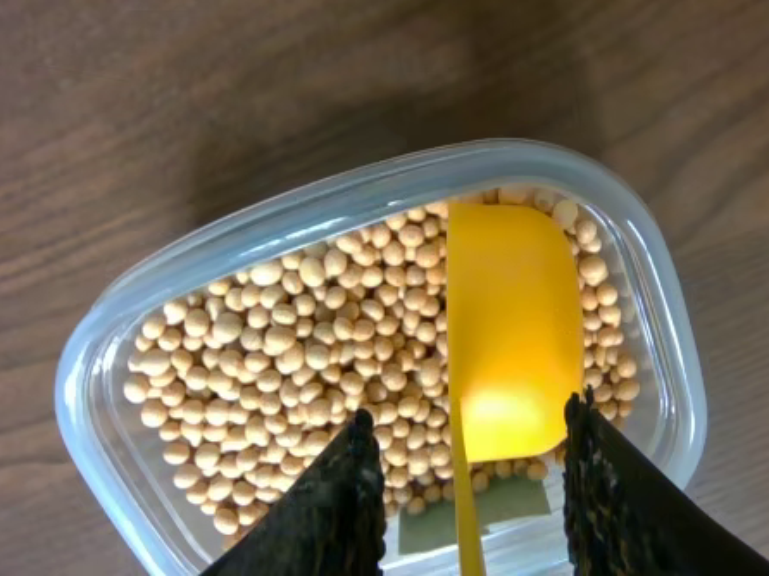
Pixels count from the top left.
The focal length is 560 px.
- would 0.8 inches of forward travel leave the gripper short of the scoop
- Yep
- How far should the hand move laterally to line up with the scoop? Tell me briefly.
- Best guess: 0.4 inches right.
